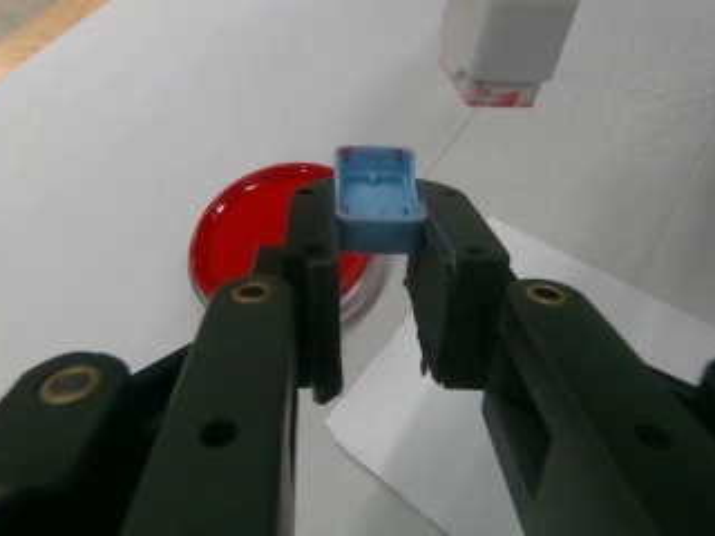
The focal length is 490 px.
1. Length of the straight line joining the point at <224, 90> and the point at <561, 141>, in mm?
Approx. 181 millimeters
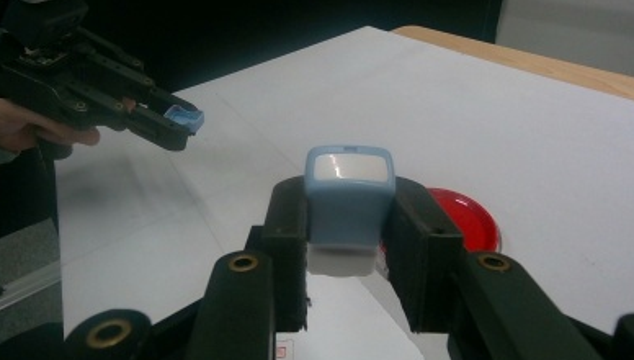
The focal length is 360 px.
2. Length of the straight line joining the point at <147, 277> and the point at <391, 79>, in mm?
Approx. 342 millimeters
